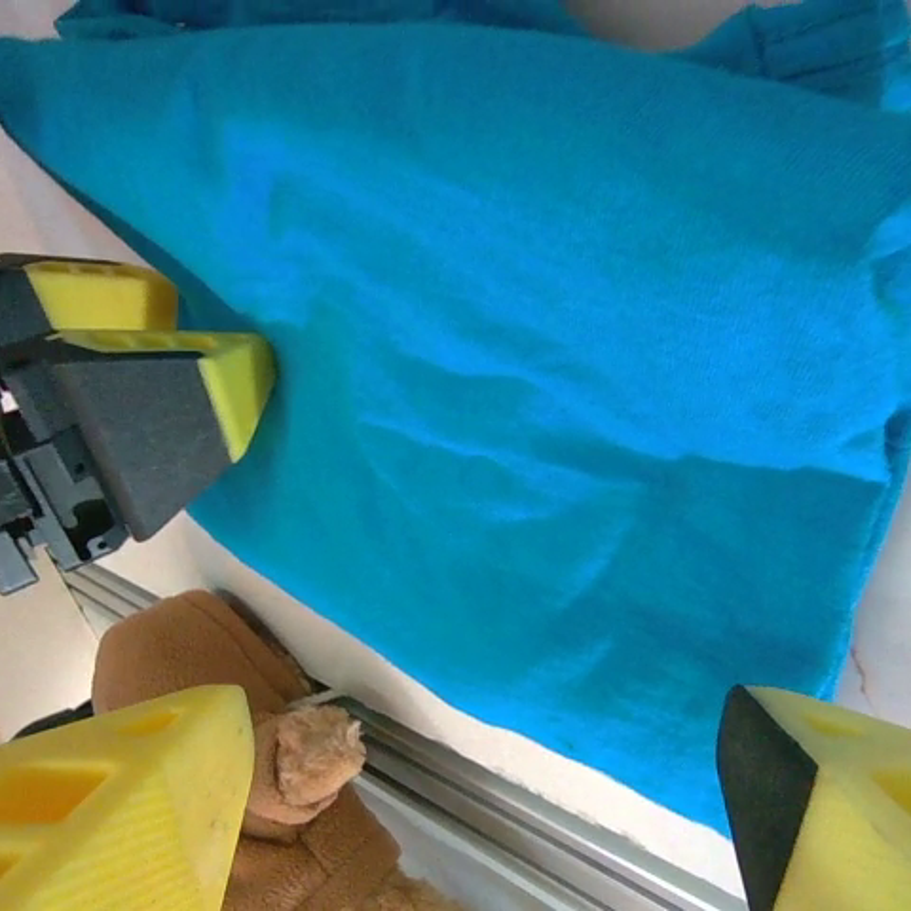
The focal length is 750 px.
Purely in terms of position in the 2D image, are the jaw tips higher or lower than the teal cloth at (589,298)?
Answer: lower
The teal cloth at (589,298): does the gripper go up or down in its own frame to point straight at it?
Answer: up
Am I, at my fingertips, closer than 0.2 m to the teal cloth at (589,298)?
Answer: yes
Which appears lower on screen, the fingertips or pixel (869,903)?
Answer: pixel (869,903)
